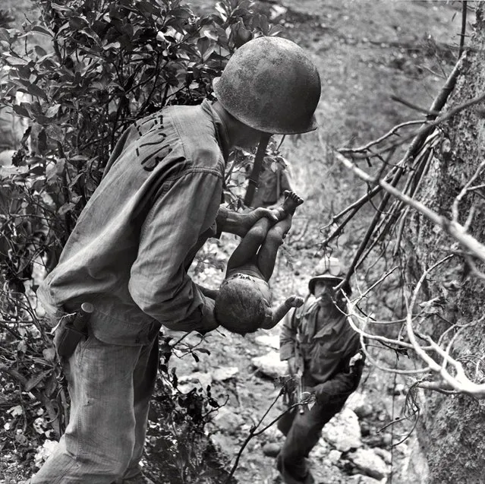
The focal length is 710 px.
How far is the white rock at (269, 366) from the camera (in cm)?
693.4
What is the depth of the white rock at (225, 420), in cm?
601.6
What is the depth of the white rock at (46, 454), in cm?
428.1
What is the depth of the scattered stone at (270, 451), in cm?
627.3
